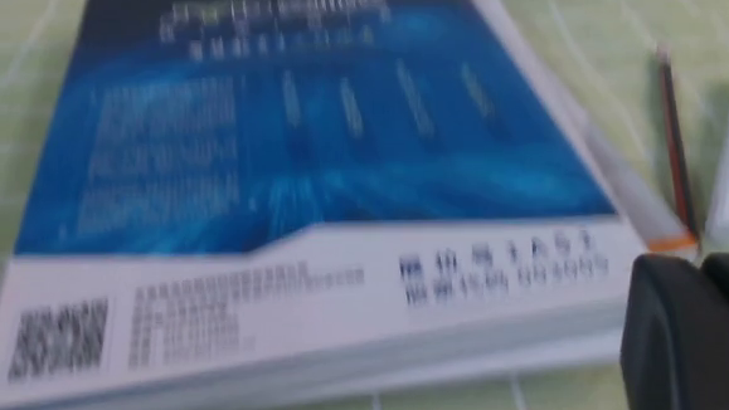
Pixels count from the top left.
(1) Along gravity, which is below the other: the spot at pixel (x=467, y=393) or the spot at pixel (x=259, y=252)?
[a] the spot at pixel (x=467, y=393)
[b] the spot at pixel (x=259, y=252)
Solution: [a] the spot at pixel (x=467, y=393)
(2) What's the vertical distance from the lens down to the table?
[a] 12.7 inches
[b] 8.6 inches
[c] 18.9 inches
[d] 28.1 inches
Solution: [b] 8.6 inches
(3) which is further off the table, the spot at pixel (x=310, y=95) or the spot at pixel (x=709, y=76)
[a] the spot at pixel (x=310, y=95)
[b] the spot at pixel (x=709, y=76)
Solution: [a] the spot at pixel (x=310, y=95)
